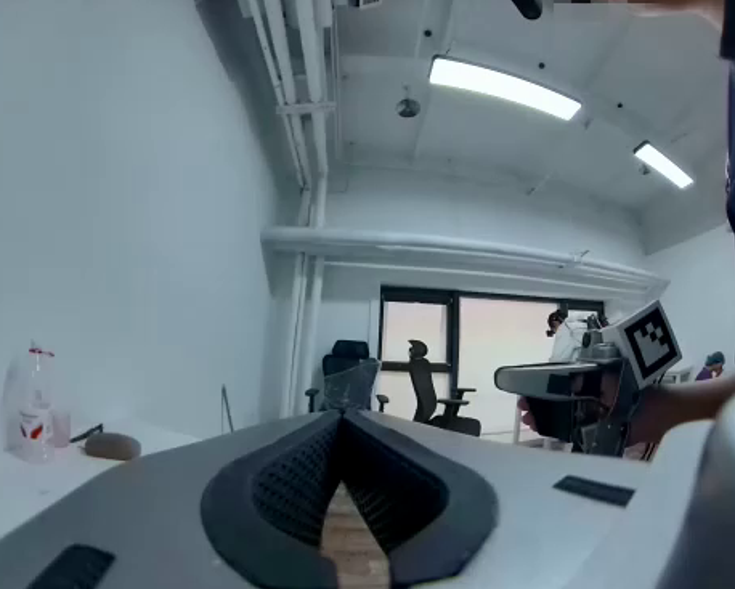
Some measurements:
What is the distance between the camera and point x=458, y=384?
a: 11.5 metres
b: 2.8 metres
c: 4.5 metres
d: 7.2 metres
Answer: b
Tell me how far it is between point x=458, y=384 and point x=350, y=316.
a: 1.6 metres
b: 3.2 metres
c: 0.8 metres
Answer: a
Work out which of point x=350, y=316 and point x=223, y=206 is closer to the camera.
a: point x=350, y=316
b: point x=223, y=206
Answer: b
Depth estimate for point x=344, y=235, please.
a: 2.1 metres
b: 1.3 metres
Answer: a
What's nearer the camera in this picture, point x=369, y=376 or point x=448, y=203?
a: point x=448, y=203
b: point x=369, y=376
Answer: b
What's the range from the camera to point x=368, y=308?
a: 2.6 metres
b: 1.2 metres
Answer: a
